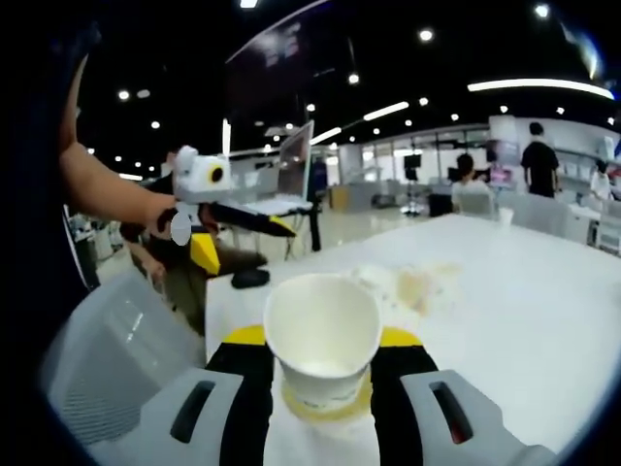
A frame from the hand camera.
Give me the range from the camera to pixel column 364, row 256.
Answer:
22.1 in.
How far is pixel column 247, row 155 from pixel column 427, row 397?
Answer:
269.4 in.
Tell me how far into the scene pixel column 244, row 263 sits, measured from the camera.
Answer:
40.0 in.
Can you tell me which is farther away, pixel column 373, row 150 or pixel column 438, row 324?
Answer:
Pixel column 373, row 150.
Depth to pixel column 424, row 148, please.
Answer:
207.8 in.
